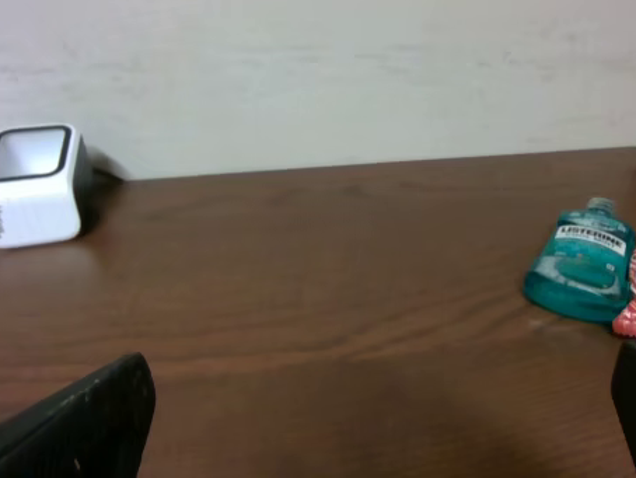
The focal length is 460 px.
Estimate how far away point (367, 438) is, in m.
0.270
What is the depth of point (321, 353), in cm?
32.8
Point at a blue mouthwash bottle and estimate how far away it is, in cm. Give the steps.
Position in the image: (577, 276)
Endpoints: (551, 239), (628, 283)
Span in the image = sqrt((628 - 551)**2 + (283 - 239)**2) = 89 px
True span ~ 6.9 cm
Depth = focal length * true span / span in the image = 460 * 6.9 / 89 = 35.7 cm
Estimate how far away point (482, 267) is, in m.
0.421
